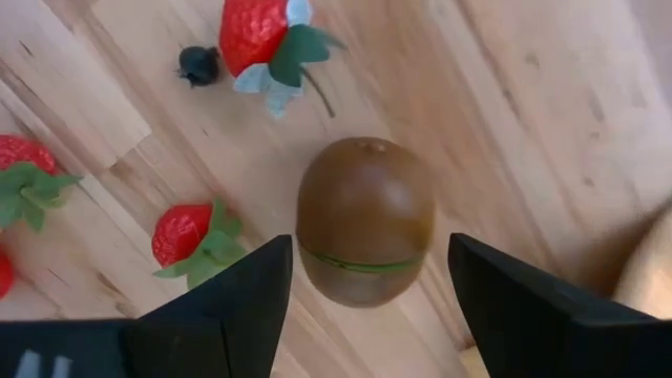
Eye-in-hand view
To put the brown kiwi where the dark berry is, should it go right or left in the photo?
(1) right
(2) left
(2) left
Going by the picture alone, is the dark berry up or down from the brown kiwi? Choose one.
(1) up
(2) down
(1) up
